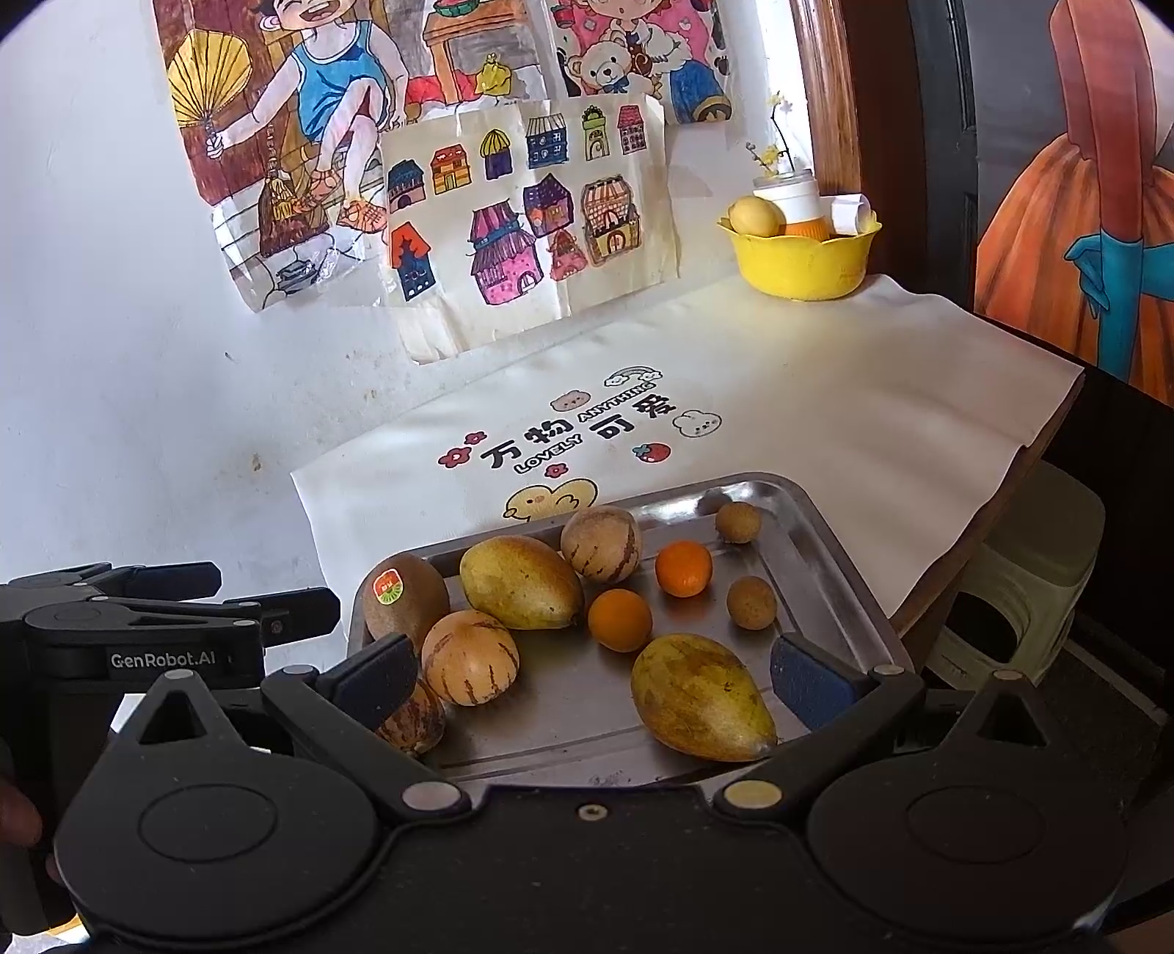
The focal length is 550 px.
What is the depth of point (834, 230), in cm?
58.6
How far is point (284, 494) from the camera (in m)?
0.547
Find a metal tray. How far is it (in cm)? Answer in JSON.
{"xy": [569, 723], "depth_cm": 26.8}
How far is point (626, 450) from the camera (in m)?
0.453
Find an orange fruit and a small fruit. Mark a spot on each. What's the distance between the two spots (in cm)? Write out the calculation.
Orange fruit: pixel (682, 564), depth ≈ 30.8 cm
Small fruit: pixel (752, 604), depth ≈ 28.4 cm
Offset across the image ≈ 4.0 cm
Depth offset = 30.8 - 28.4 = 2.4 cm
Straight-line distance = sqrt(offset across the image^2 + depth offset^2) = sqrt(4.0^2 + 2.4^2) = 4.7 cm
